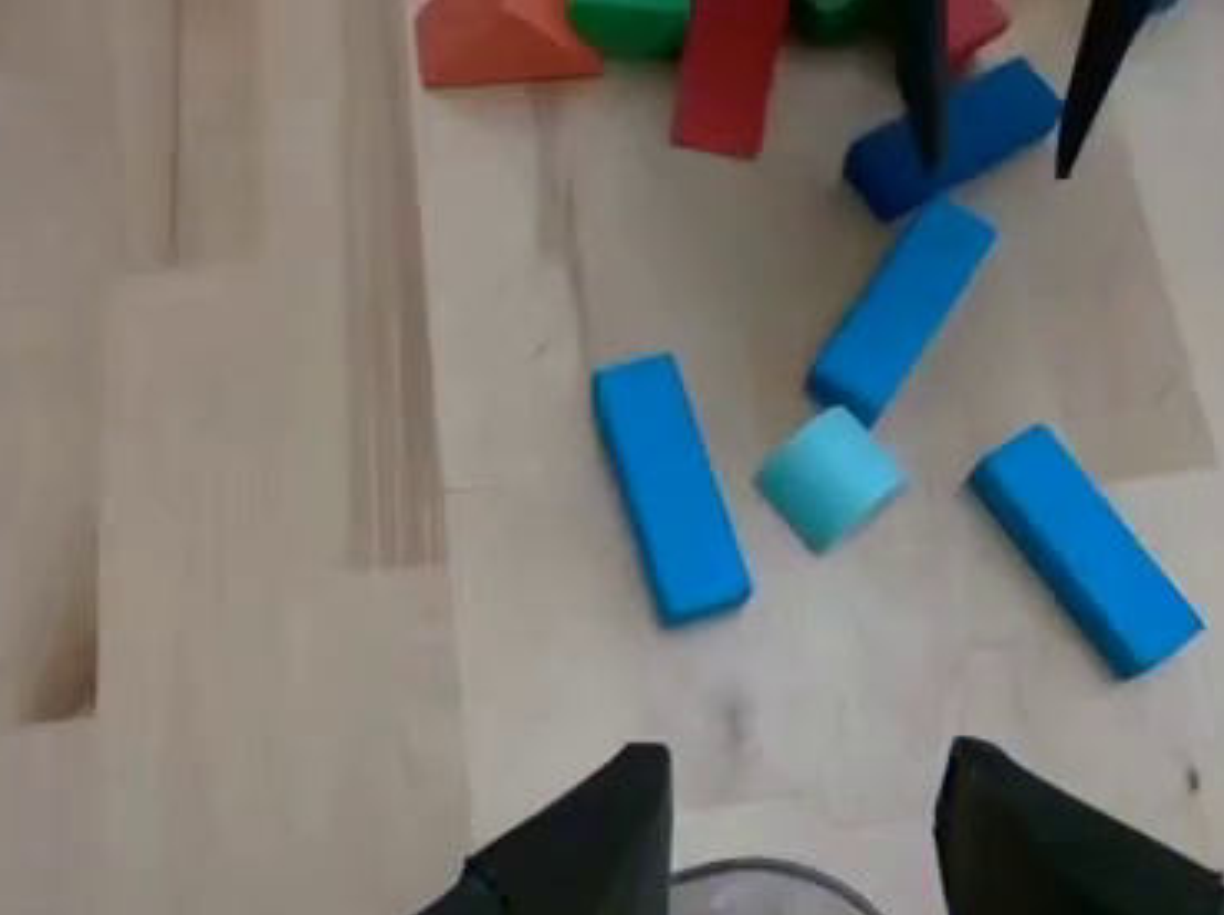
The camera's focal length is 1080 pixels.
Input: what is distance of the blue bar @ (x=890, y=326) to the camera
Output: 12.6 inches.
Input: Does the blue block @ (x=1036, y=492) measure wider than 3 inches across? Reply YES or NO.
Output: NO
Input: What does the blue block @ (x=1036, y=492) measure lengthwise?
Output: close to 3.0 inches
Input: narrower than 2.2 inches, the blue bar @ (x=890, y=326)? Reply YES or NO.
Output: YES
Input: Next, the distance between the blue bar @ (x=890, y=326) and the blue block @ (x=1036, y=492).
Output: Approximately 2.6 inches.
